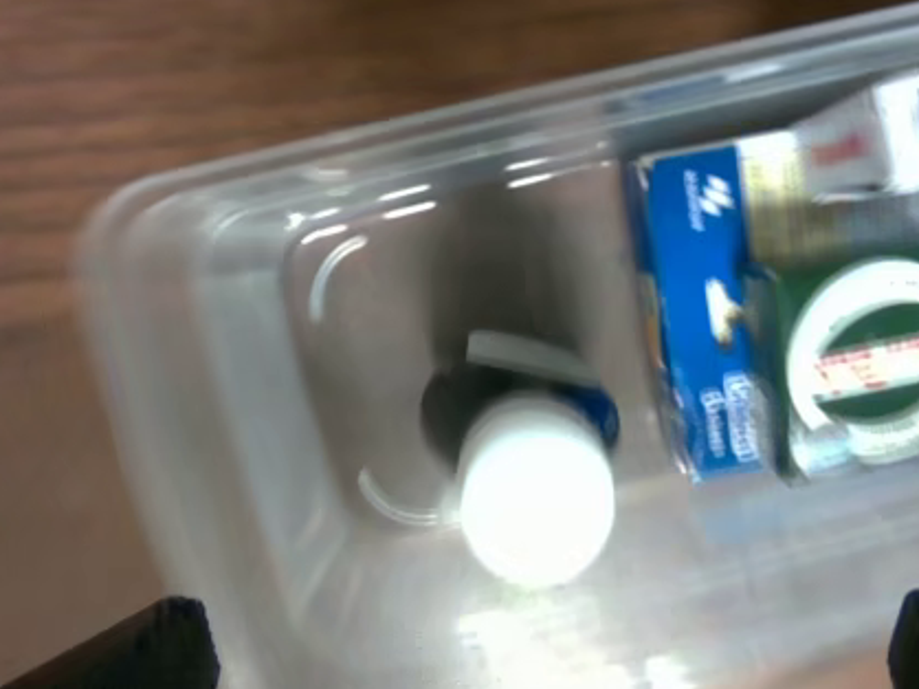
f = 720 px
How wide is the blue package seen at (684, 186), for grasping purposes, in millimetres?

Roughly 28 mm.

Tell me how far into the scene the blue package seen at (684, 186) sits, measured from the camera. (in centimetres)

Roughly 20.9 cm.

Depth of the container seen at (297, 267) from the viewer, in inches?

Roughly 9.3 in.

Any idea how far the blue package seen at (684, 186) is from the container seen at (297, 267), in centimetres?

Roughly 12.7 cm.

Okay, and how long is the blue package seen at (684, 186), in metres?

Roughly 0.099 m.

